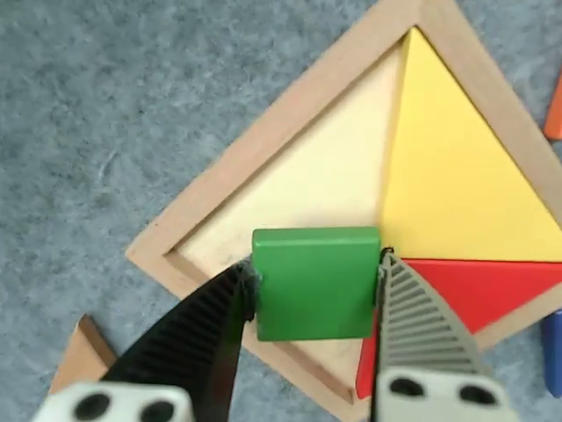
Edge to edge, the green square @ (317,272) spans 3.5cm.
Seen from the camera, the green square @ (317,272) lies at a depth of 11.8cm.
The depth of the yellow triangle @ (461,202) is 12.3cm.
In this image, the depth of the red triangle @ (483,290) is roughly 13.6cm.
